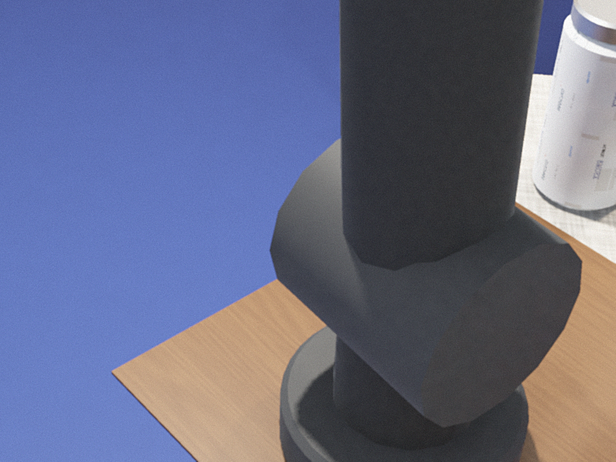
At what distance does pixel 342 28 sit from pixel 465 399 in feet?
0.61

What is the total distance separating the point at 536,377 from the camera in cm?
61.8

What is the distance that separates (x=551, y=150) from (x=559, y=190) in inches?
1.20

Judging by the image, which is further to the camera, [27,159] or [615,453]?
[27,159]

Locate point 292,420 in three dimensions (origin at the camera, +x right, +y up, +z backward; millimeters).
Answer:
(-8, -99, -542)

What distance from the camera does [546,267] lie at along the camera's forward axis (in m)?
0.46

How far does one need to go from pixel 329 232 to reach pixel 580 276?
119 millimetres

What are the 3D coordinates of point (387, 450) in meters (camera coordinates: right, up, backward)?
(0.041, -0.112, -0.528)

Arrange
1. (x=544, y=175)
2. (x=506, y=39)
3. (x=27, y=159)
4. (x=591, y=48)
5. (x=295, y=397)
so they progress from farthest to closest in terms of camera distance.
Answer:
(x=27, y=159)
(x=544, y=175)
(x=591, y=48)
(x=295, y=397)
(x=506, y=39)

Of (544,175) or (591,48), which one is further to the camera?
(544,175)

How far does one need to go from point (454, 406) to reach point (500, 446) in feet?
0.24

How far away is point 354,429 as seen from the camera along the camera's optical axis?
0.54 m

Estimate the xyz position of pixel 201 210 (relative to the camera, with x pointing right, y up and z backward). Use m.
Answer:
(-0.176, 0.034, -1.708)

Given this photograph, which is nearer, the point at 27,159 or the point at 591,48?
the point at 591,48

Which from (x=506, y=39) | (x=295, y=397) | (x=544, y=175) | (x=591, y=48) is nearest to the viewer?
(x=506, y=39)

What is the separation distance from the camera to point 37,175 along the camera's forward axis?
1.76m

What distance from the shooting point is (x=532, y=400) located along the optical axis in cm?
60.4

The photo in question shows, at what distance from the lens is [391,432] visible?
1.715ft

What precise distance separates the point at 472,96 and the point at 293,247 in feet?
0.46

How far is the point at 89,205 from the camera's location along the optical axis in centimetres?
170.8

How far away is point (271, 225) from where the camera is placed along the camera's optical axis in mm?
1685

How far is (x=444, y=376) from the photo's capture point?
45.3 centimetres

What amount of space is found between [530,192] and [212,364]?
0.28 meters
